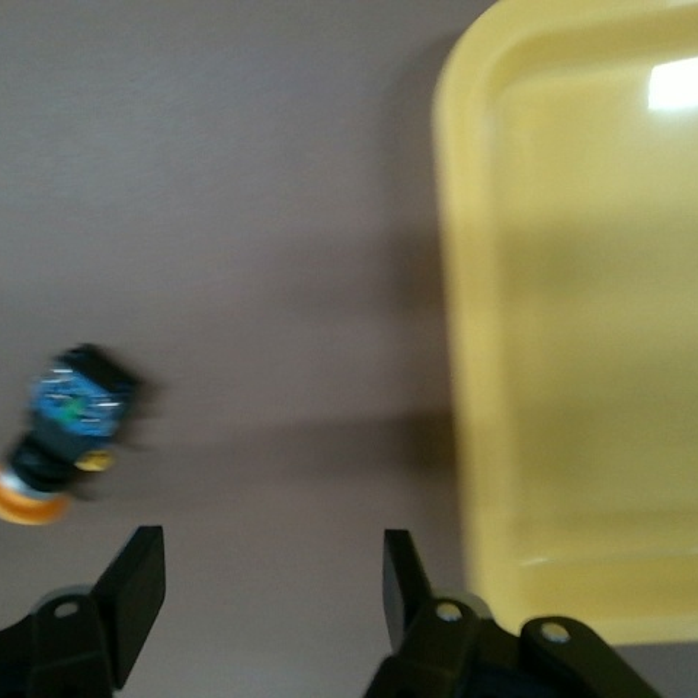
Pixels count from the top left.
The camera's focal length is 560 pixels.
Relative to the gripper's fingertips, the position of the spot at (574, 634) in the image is lower.
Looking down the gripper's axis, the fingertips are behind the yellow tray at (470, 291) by 5.3 cm.
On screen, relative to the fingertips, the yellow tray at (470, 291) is higher.
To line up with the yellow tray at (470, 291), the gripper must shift right.
